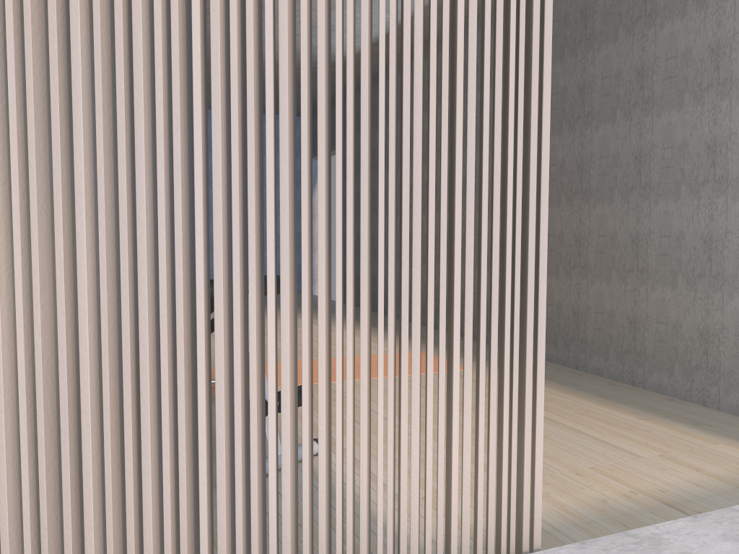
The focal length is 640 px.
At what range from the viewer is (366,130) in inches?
45.6

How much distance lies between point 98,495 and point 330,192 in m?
0.64

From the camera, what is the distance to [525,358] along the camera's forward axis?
133 cm

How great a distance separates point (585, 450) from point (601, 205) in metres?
1.91

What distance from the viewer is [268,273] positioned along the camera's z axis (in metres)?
1.10

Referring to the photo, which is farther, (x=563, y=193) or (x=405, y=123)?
(x=563, y=193)

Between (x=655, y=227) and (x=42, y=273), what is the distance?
11.5 feet

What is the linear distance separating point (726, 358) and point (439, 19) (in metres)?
3.64

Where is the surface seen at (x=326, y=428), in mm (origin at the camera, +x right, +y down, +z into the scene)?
(-79, 278, 1171)

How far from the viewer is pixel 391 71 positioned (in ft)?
3.84

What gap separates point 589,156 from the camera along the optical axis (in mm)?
4208

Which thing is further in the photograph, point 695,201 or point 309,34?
point 695,201

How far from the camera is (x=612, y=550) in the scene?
135 cm

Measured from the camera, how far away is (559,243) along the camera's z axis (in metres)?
4.50

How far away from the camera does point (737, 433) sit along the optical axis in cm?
299

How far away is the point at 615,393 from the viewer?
3.73 metres

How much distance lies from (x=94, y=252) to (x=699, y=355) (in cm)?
335

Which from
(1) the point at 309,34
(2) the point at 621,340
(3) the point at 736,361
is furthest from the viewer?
(2) the point at 621,340

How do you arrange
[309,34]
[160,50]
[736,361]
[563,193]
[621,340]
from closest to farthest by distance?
[160,50]
[309,34]
[736,361]
[621,340]
[563,193]

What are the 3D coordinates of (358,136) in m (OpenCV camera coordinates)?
(-0.14, -1.73, 7.90)

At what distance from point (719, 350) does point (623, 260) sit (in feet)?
2.69

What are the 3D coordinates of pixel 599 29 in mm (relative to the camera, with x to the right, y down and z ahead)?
(1472, -1583, 4098)
